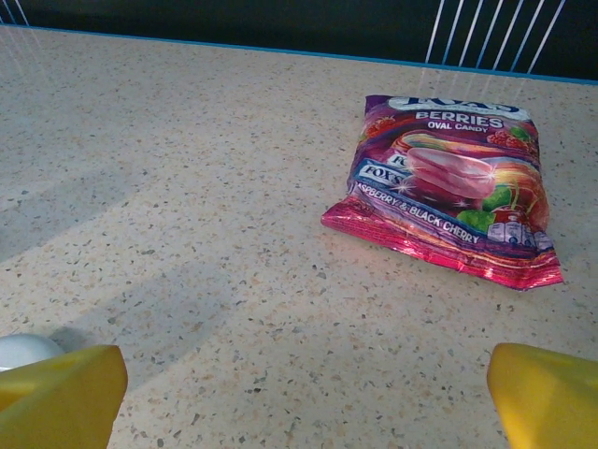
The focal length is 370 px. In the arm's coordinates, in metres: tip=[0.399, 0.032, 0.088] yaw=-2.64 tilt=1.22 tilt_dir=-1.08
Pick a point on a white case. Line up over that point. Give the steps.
White case: pixel (23, 350)
Spot straight below the gripper: (298, 443)
Offset right in the image ≈ -0.117 m
Offset up in the image ≈ 0.029 m
Image right, in the arm's axes = (cos(yaw), sin(yaw)) = (cos(-2.64), sin(-2.64)) = (-0.877, -0.481)
Image up, in the arm's axes = (-sin(yaw), cos(yaw)) = (0.481, -0.877)
Move = offset right * image right + offset up * image up = -0.117 * (-0.877, -0.481) + 0.029 * (0.481, -0.877) = (0.117, 0.031) m
New position = tip + move = (0.399, 0.032) + (0.117, 0.031) = (0.516, 0.063) m
Length of the move = sqrt(0.117^2 + 0.031^2) = 0.121 m
Already lined up (within 0.02 m)? 0.121 >= 0.02, so no
